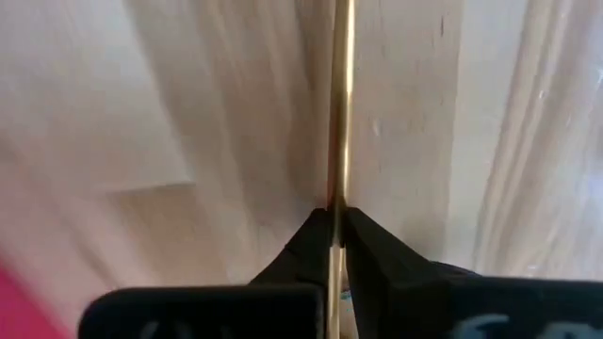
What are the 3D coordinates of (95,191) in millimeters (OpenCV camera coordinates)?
(-79, 8, 114)

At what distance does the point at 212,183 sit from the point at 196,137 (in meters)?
0.018

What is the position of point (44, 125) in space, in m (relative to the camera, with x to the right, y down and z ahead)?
(-0.088, -0.015, 0.102)

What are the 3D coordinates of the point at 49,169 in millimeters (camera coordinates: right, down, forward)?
(-93, -1, 109)

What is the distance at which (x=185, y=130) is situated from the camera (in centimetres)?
10.3

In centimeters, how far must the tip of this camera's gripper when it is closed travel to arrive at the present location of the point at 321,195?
1.2

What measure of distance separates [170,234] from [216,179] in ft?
0.111

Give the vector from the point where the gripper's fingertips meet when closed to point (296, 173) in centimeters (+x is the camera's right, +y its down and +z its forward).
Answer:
(-1.4, -1.7, 0.2)

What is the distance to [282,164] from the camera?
109mm

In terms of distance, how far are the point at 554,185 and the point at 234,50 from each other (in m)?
0.124

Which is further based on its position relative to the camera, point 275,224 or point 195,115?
point 275,224

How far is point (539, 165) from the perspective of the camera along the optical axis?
4.35 inches

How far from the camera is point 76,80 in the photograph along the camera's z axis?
95 mm

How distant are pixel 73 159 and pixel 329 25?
99 millimetres

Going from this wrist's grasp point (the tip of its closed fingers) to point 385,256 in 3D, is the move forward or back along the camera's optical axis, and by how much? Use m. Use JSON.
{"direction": "back", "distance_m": 0.039}

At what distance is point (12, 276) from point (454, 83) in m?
0.181

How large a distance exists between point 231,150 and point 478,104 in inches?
3.29

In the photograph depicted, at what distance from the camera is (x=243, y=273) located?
0.134 metres

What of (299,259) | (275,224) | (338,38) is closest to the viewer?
(299,259)

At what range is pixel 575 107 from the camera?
0.100 metres

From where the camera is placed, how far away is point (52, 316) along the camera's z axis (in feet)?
0.443

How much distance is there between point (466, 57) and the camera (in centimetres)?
9.3

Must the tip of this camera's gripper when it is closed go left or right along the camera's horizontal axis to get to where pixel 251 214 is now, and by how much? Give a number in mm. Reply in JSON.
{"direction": "left", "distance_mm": 32}

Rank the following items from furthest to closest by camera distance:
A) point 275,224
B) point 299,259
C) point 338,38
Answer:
point 275,224, point 338,38, point 299,259

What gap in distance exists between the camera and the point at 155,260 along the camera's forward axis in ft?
0.425

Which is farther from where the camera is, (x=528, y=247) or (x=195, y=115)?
(x=528, y=247)
